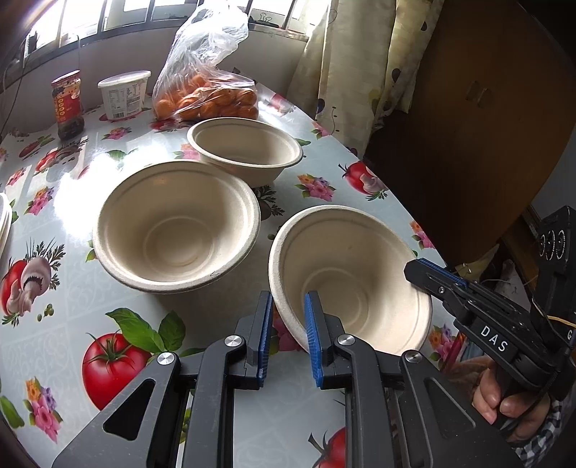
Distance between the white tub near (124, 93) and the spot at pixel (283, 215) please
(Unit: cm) I'd say 39.7 centimeters.
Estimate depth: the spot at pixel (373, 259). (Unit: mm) I'd say 184 millimeters.
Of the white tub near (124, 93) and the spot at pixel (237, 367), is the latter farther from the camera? No
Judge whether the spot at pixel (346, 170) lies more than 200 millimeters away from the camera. Yes
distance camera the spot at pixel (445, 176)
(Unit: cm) 70.5 centimeters from the camera.
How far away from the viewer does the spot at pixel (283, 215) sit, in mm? The spot at pixel (283, 215) sits about 237 millimeters away.
